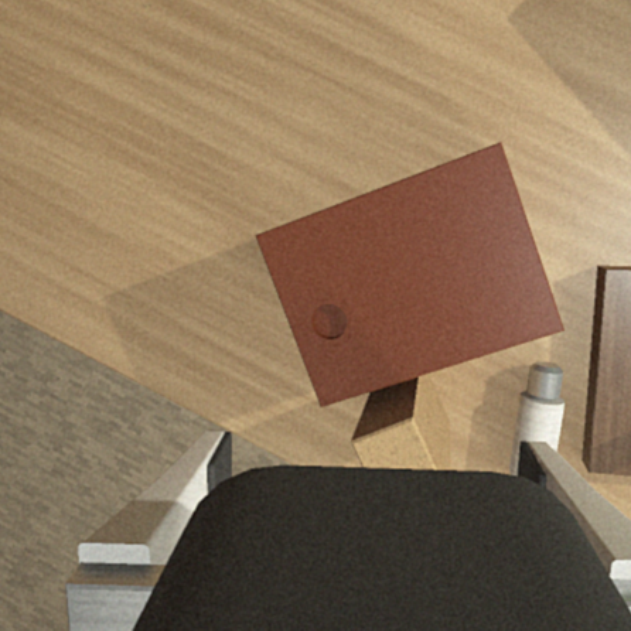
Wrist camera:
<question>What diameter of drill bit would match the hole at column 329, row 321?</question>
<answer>Approximately 1.2 centimeters</answer>
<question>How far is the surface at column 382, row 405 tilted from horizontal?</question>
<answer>Approximately 90 deg</answer>
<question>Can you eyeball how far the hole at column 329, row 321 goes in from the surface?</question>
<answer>Approximately 0.4 centimeters</answer>
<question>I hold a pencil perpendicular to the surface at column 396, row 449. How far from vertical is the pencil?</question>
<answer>Approximately 0 deg</answer>
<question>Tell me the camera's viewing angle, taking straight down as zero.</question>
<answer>Approximately 16 deg</answer>
